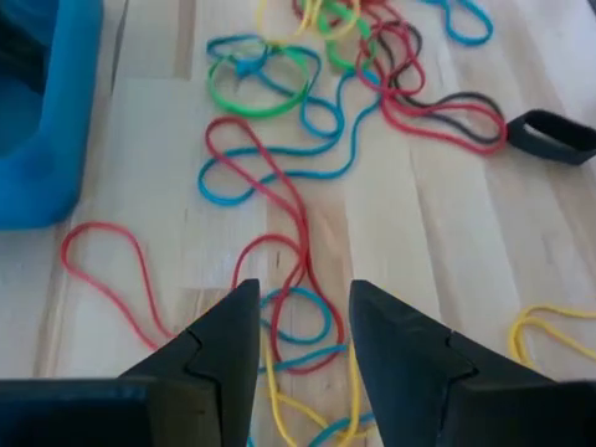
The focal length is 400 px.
Question: What distance separates point x=286, y=98 from the camera?
A) 7.4 cm
B) 44.4 cm
C) 13.5 cm
D) 24.5 cm
Answer: D) 24.5 cm

Question: Tell me: point x=52, y=159 or point x=113, y=242, which is nearer the camera?
A) point x=52, y=159
B) point x=113, y=242
Answer: A) point x=52, y=159

Question: Tell me the distance from the camera to point x=34, y=366.
A) 15.9 cm
B) 11.1 cm
Answer: A) 15.9 cm

